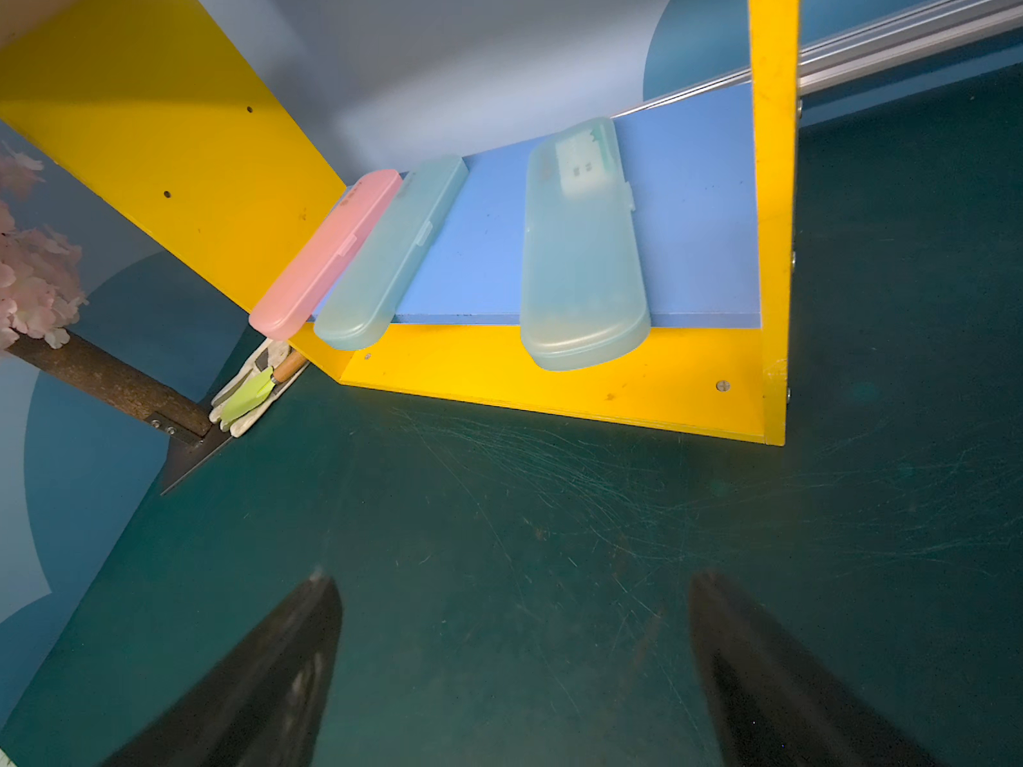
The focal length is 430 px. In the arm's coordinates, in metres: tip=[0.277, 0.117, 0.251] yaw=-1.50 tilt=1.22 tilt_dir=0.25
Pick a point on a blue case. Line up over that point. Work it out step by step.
Blue case: at (359, 309)
Where the gripper would land: (690, 706)
Error right in the picture ~ -0.175 m
Error up in the picture ~ 0.240 m
Picture right, in the arm's axes = (cos(yaw), sin(yaw)) = (cos(-1.50), sin(-1.50)) = (0.071, -0.997)
Picture up, in the arm's axes = (-sin(yaw), cos(yaw)) = (0.997, 0.071)
Move = error right * picture right + error up * picture up = -0.175 * (0.071, -0.997) + 0.240 * (0.997, 0.071) = (0.227, 0.192) m
New position = tip + move = (0.277, 0.117) + (0.227, 0.192) = (0.504, 0.309) m
Length of the move = sqrt(0.227**2 + 0.192**2) = 0.297 m
Lined up before the move (within 0.02 m)? 0.297 >= 0.02, so no
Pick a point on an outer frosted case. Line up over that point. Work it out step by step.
Outer frosted case: at (582, 288)
Where the gripper would land: (690, 706)
Error right in the picture ~ 0.008 m, after correcting for the viewing angle (in raw pixels, the point is left of the landing spot)
Error up in the picture ~ 0.178 m
Picture right, in the arm's axes = (cos(yaw), sin(yaw)) = (cos(-1.50), sin(-1.50)) = (0.071, -0.997)
Picture up, in the arm's axes = (-sin(yaw), cos(yaw)) = (0.997, 0.071)
Move = error right * picture right + error up * picture up = 0.008 * (0.071, -0.997) + 0.178 * (0.997, 0.071) = (0.178, 0.005) m
New position = tip + move = (0.277, 0.117) + (0.178, 0.005) = (0.455, 0.122) m
Length of the move = sqrt(0.178**2 + 0.005**2) = 0.178 m
Lined up before the move (within 0.02 m)? 0.178 >= 0.02, so no
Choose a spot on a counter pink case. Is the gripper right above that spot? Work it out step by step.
Counter pink case: at (299, 290)
Where the gripper would land: (690, 706)
Error right in the picture ~ -0.266 m
Error up in the picture ~ 0.304 m
Picture right, in the arm's axes = (cos(yaw), sin(yaw)) = (cos(-1.50), sin(-1.50)) = (0.071, -0.997)
Picture up, in the arm's axes = (-sin(yaw), cos(yaw)) = (0.997, 0.071)
Move = error right * picture right + error up * picture up = -0.266 * (0.071, -0.997) + 0.304 * (0.997, 0.071) = (0.284, 0.287) m
New position = tip + move = (0.277, 0.117) + (0.284, 0.287) = (0.561, 0.404) m
Length of the move = sqrt(0.284**2 + 0.287**2) = 0.404 m
Lined up (within 0.02 m)? 0.404 >= 0.02, so no
